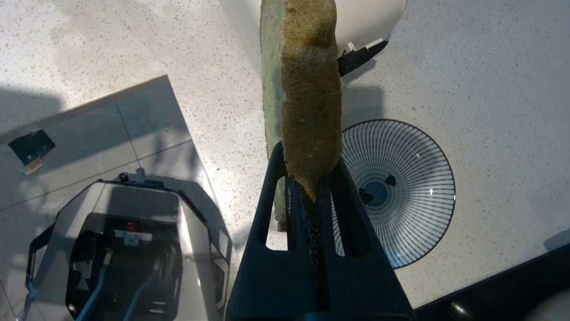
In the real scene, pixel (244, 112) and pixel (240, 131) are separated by 24 millimeters, point to point.
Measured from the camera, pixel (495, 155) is 452 millimeters away.
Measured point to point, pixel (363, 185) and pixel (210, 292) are 820 millimeters apart.
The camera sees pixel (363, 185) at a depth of 424 millimeters.
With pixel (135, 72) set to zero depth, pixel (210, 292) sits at 661 millimeters.
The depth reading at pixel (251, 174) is 417 millimeters.
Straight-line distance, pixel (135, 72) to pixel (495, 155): 466 millimeters.
